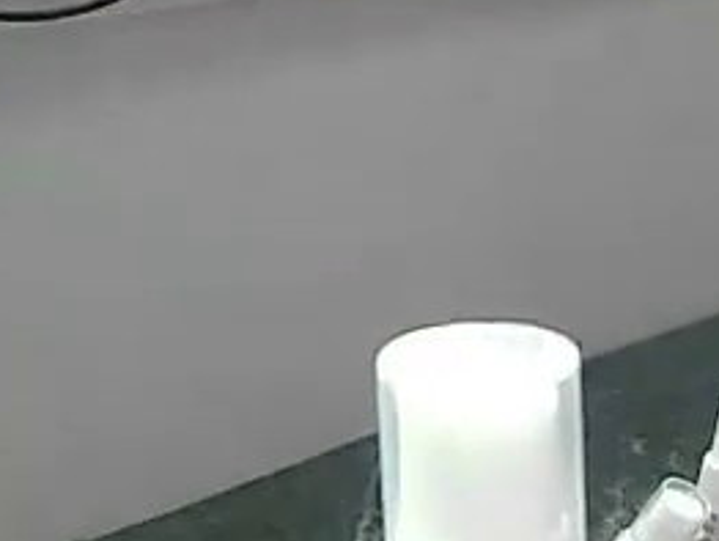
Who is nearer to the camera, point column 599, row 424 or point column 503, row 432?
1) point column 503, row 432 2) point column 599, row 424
1
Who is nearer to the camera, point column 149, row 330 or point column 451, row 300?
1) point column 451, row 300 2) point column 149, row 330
2
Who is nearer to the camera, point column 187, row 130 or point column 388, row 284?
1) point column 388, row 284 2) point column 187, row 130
2
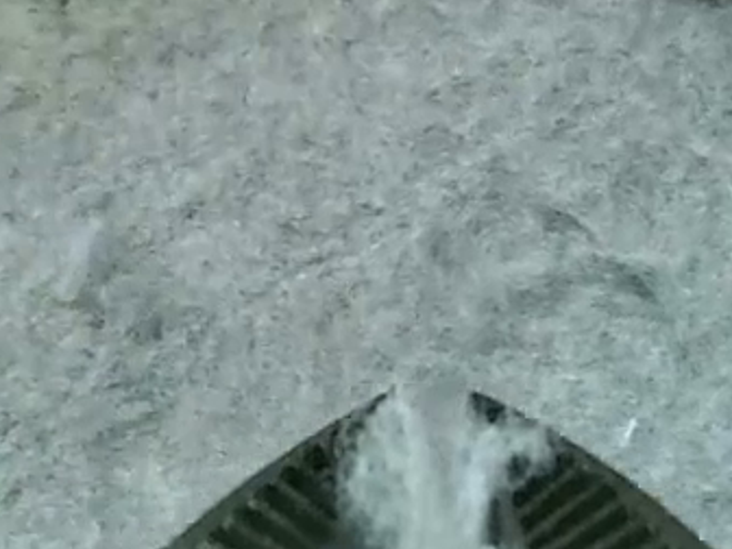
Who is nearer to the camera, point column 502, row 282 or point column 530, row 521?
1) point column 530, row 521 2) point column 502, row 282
1
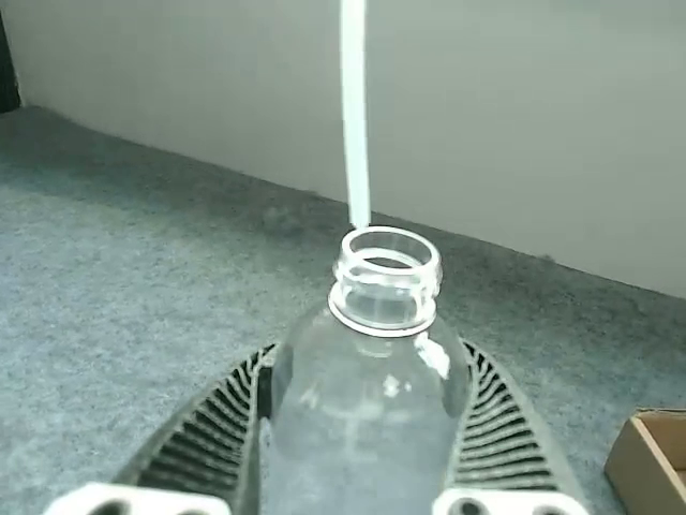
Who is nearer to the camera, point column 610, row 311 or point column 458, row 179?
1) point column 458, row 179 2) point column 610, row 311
2
